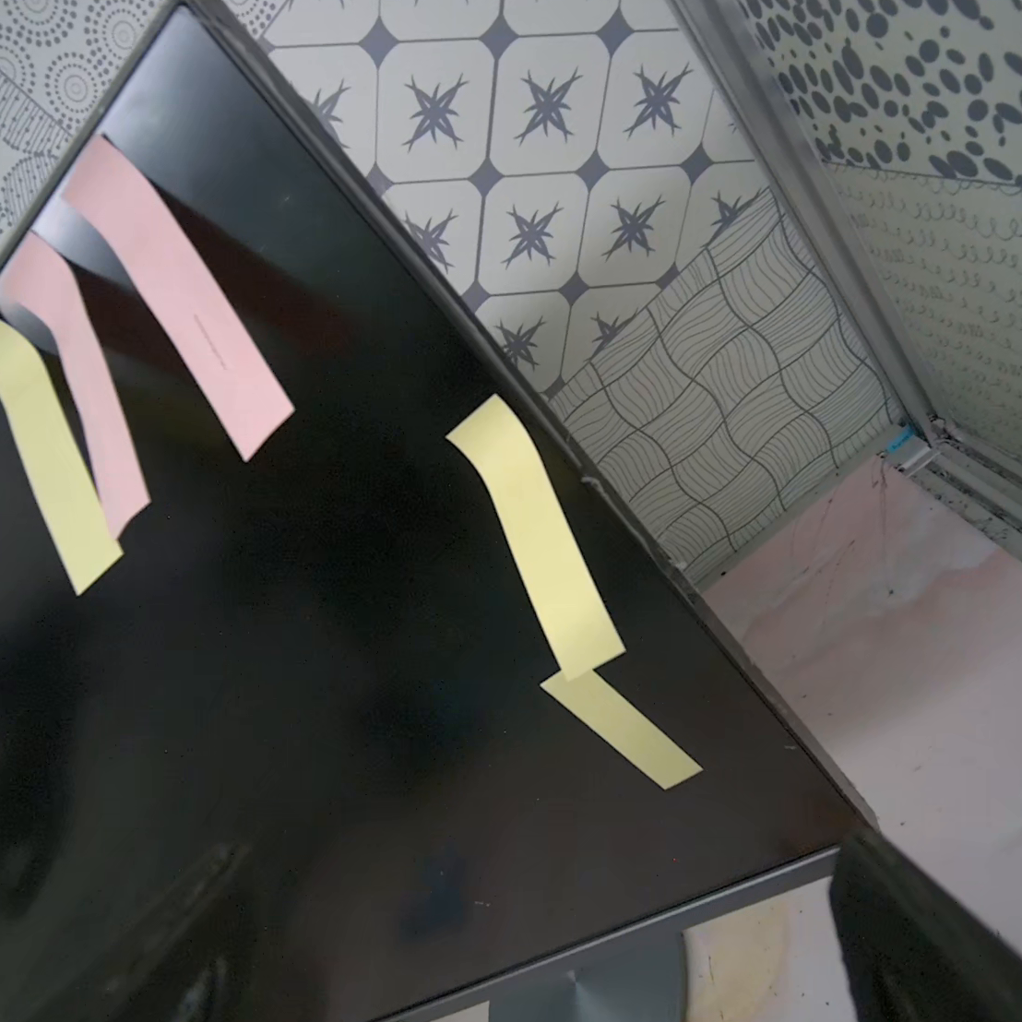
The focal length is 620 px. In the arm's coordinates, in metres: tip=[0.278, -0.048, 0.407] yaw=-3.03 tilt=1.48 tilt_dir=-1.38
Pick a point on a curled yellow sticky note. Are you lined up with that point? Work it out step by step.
Curled yellow sticky note: pixel (495, 442)
Going straight down, the gripper lands: below the picture
Gap right in the picture ≈ -0.001 m
Gap up in the picture ≈ 0.105 m
Picture right, in the arm's axes = (cos(yaw), sin(yaw)) = (cos(-3.03), sin(-3.03)) = (-0.994, -0.111)
Picture up, in the arm's axes = (-sin(yaw), cos(yaw)) = (0.111, -0.994)
Move = gap right · picture right + gap up · picture up = -0.001 · (-0.994, -0.111) + 0.105 · (0.111, -0.994) = (0.013, -0.104) m
New position = tip + move = (0.278, -0.048) + (0.013, -0.104) = (0.291, -0.152) m
Length of the move = √(0.013² + (-0.104)²) = 0.105 m
Lined up (within 0.02 m)? 0.105 ≥ 0.02, so no
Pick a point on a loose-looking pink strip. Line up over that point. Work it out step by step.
Loose-looking pink strip: pixel (120, 204)
Going straight down, the gripper lands: below the picture
Gap right in the picture ≈ -0.031 m
Gap up in the picture ≈ 0.107 m
Picture right, in the arm's axes = (cos(yaw), sin(yaw)) = (cos(-3.03), sin(-3.03)) = (-0.994, -0.111)
Picture up, in the arm's axes = (-sin(yaw), cos(yaw)) = (0.111, -0.994)
Move = gap right · picture right + gap up · picture up = -0.031 · (-0.994, -0.111) + 0.107 · (0.111, -0.994) = (0.043, -0.103) m
New position = tip + move = (0.278, -0.048) + (0.043, -0.103) = (0.321, -0.151) m
Length of the move = √(0.043² + (-0.103)²) = 0.112 m
Lined up to begin with (within 0.02 m)? 0.112 ≥ 0.02, so no
